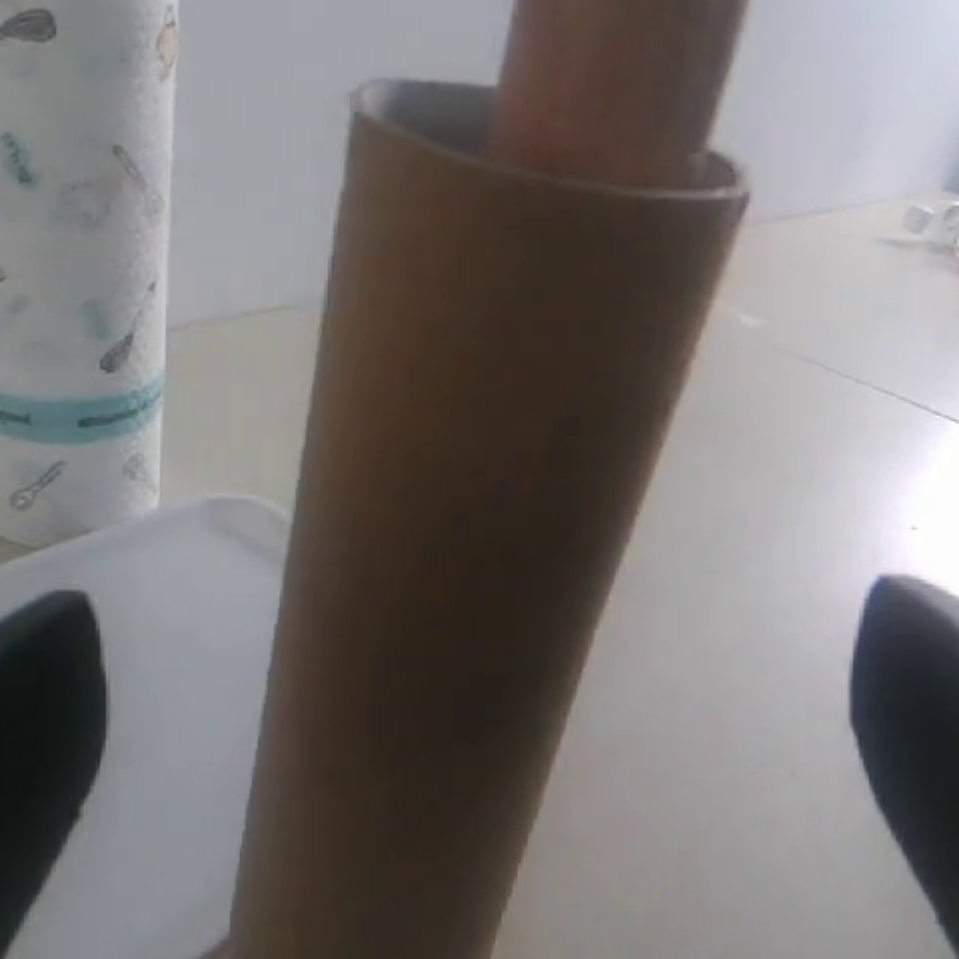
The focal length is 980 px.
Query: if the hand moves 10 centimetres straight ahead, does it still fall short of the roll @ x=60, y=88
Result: Yes.
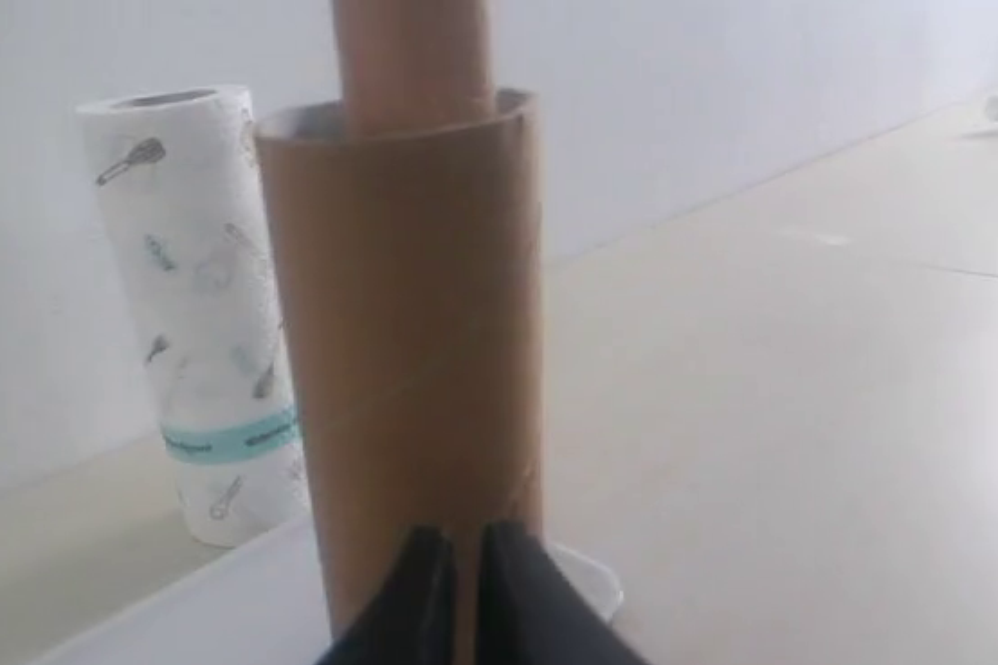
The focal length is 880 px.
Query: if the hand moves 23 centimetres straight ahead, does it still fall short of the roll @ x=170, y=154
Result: Yes.
